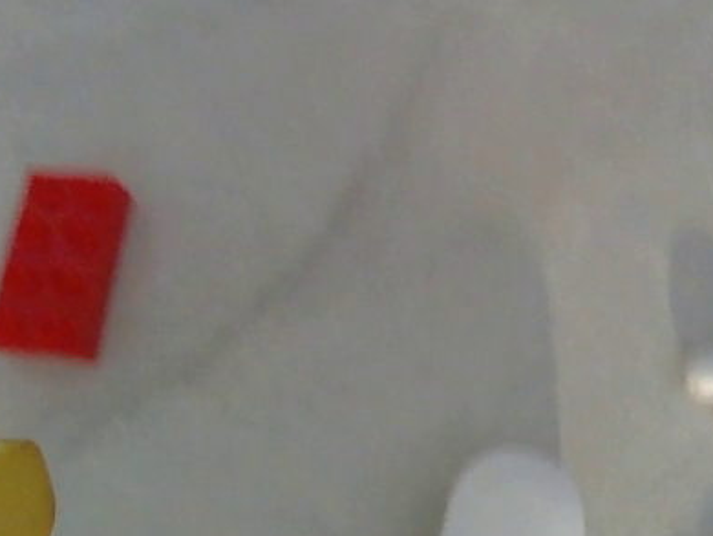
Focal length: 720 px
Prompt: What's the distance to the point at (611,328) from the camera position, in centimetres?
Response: About 24.7 centimetres.

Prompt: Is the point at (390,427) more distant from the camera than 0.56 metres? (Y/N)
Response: N.

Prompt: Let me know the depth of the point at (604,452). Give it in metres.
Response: About 0.237 metres.

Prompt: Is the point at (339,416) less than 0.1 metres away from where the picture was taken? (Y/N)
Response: N.

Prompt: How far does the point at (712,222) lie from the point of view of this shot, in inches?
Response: About 10.0 inches.

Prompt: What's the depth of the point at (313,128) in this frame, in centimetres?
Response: About 27.6 centimetres.

